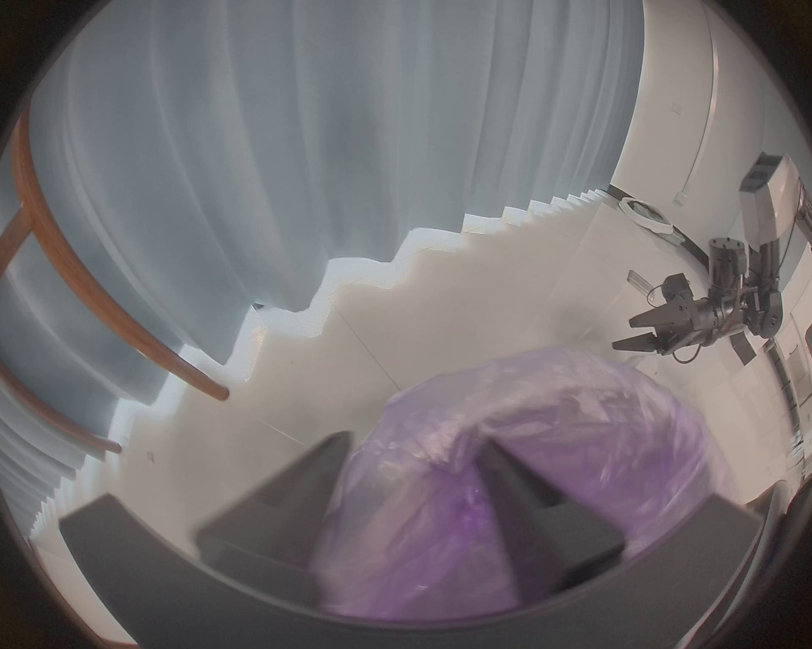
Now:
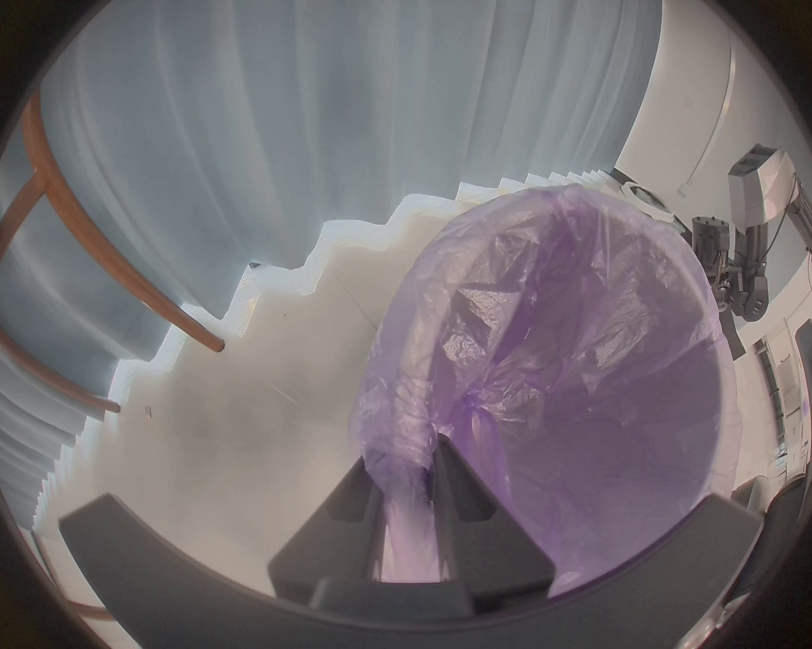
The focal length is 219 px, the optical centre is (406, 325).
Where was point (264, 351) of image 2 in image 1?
[270, 398]
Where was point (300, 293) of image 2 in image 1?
[306, 336]
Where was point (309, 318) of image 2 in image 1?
[317, 364]
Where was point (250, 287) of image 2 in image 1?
[254, 330]
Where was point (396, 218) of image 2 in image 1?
[402, 254]
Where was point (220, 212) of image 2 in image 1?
[221, 252]
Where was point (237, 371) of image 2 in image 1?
[242, 419]
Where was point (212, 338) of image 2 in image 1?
[215, 387]
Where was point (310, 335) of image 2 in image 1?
[318, 382]
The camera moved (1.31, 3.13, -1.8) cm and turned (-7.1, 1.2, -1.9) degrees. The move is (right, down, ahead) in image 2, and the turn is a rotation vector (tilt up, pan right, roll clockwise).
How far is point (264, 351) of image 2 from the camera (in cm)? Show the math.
Same point in image 1: (270, 398)
Lens distortion: too large to triangulate
Estimated depth ≈ 37.0 cm
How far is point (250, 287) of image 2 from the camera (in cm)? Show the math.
Same point in image 1: (254, 330)
Lens distortion: too large to triangulate
Estimated depth ≈ 43.2 cm
